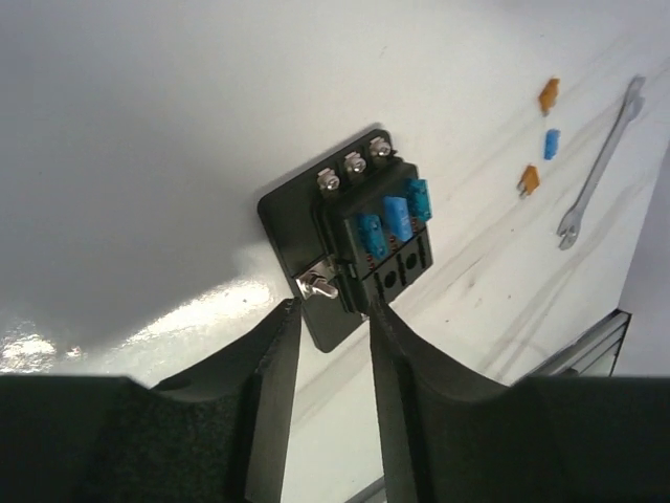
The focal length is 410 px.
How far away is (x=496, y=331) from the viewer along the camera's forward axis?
33.1 cm

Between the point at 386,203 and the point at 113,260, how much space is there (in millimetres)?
103

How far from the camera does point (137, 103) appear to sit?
117 millimetres

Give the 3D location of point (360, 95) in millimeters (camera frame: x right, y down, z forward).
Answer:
(10, -65, 169)

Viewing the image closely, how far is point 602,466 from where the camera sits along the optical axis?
2.9 cm

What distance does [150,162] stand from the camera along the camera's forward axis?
124mm

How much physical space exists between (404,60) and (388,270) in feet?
0.31

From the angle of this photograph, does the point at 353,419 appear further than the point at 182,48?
Yes

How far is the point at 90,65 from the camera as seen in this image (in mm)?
107

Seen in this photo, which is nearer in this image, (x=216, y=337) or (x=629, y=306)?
(x=216, y=337)

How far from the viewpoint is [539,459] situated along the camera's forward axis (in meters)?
0.03

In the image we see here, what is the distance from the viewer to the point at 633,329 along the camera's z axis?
0.63 metres

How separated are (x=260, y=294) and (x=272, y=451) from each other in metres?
0.09

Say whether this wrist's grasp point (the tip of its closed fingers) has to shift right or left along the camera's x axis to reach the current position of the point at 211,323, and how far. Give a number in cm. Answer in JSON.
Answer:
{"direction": "left", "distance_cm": 4.1}

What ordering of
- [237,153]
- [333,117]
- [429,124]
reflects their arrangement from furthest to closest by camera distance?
[429,124] > [333,117] > [237,153]

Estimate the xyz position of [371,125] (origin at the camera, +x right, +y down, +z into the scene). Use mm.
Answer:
(15, -56, 178)

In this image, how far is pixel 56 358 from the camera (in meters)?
0.12

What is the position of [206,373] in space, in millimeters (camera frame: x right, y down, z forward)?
(-25, 24, 81)

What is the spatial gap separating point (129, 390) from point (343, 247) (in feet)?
0.45

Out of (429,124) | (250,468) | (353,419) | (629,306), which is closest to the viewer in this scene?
(250,468)

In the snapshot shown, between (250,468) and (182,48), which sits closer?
(250,468)

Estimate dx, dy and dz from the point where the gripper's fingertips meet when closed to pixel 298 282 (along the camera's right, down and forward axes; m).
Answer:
(-0.009, -0.006, 0.023)

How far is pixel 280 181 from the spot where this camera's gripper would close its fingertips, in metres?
0.05

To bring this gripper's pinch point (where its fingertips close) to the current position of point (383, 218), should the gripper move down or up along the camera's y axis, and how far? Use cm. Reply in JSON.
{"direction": "up", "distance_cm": 3.3}

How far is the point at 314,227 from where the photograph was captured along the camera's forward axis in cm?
17.0

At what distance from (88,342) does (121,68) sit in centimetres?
8.3

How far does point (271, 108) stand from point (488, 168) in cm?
15.6
